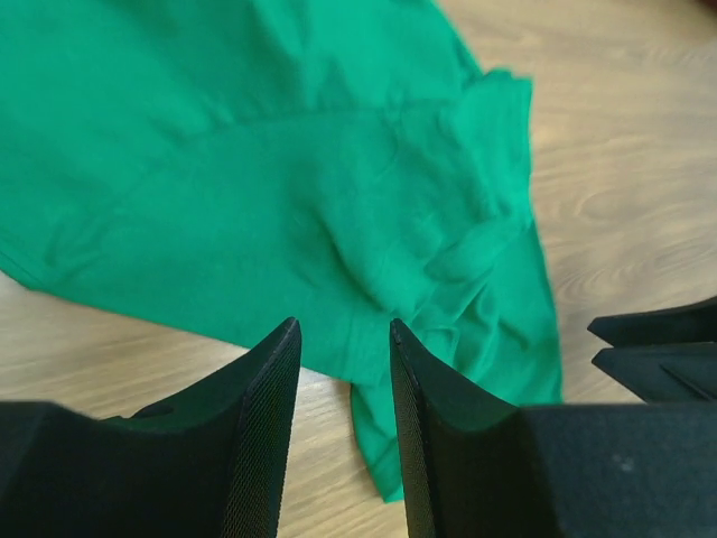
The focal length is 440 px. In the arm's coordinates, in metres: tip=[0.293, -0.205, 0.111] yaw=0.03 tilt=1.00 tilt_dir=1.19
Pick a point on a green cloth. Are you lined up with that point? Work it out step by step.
Green cloth: at (225, 167)
Going straight down, the gripper lands at: (255, 311)
Gap right in the picture ≈ -0.017 m
Gap up in the picture ≈ 0.073 m
Picture right, in the arm's axes = (cos(yaw), sin(yaw)) = (cos(0.03), sin(0.03)) = (1.000, 0.030)
Picture up, in the arm's axes = (-sin(yaw), cos(yaw)) = (-0.030, 1.000)
Move = gap right · picture right + gap up · picture up = -0.017 · (1.000, 0.030) + 0.073 · (-0.030, 1.000) = (-0.019, 0.072) m
Target = tip + move = (0.293, -0.205) + (-0.019, 0.072) = (0.274, -0.133) m
Distance to move = √((-0.019)² + 0.072²) = 0.074 m
Lined up (within 0.02 m)? 0.074 ≥ 0.02, so no
